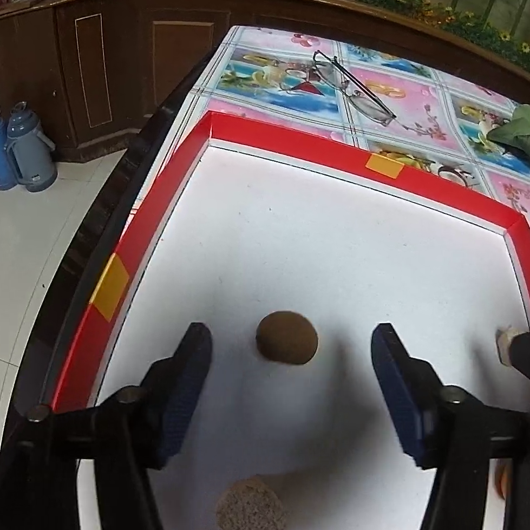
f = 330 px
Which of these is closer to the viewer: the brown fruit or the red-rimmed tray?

The brown fruit.

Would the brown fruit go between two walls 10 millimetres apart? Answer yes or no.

No.

